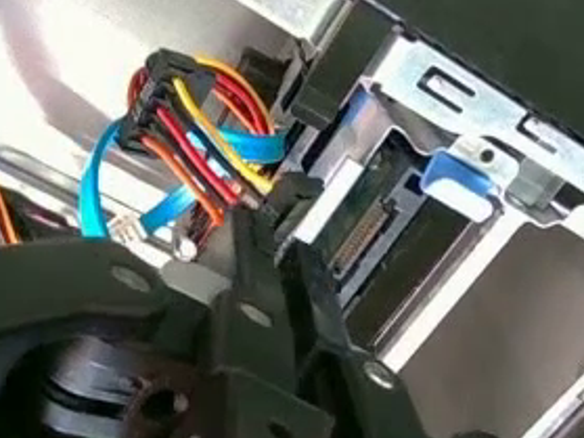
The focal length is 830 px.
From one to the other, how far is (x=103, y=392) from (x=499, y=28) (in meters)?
0.107

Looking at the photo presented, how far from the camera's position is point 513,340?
0.919ft

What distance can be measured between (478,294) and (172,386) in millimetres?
222

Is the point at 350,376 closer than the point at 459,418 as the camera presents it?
Yes

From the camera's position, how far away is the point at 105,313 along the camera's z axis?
4.01 inches

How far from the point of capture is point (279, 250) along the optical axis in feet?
0.539

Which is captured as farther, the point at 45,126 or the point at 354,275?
the point at 45,126

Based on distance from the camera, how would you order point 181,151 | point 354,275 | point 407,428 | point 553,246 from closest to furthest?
1. point 407,428
2. point 181,151
3. point 354,275
4. point 553,246

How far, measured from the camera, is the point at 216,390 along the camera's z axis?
0.096 meters

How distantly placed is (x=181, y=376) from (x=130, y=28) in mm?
245

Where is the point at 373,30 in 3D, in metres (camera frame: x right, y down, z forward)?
(0.015, -0.036, 0.170)

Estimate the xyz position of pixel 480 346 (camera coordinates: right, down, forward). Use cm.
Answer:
(6.6, 4.6, 29.7)

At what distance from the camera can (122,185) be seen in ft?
1.155

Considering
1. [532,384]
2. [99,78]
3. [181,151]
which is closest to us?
[181,151]

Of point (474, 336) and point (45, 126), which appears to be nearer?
point (474, 336)

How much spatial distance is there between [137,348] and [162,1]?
0.244 m

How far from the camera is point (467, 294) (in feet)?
1.054

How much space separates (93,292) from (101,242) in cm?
1.5

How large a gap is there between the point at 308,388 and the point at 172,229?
18.6 centimetres

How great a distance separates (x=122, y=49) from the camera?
1.096ft

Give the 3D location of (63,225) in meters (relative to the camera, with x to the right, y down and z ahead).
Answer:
(-0.099, 0.003, 0.355)

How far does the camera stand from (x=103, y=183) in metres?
0.353

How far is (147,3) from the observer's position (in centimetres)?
32.8
